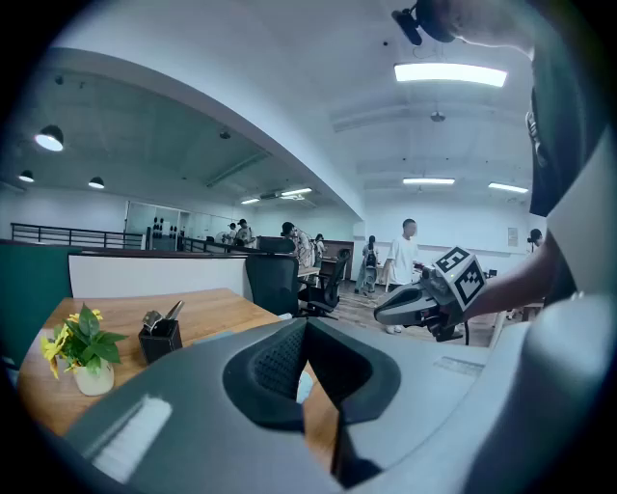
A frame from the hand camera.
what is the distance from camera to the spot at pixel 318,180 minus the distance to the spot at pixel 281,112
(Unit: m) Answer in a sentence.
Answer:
The front-to-back separation from the spot at pixel 281,112 back to the spot at pixel 318,180 is 0.91 m.
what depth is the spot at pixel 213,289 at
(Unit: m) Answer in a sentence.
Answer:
The depth of the spot at pixel 213,289 is 0.84 m.
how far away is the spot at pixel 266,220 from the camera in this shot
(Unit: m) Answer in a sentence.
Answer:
The estimated depth of the spot at pixel 266,220 from the camera is 5.76 m.
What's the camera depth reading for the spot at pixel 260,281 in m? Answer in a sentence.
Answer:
From where the picture was taken, the spot at pixel 260,281 is about 1.11 m away.
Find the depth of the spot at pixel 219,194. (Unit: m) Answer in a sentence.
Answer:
The distance between the lens and the spot at pixel 219,194 is 5.35 m.
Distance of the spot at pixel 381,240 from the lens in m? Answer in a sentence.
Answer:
The camera is separated from the spot at pixel 381,240 by 4.02 m.
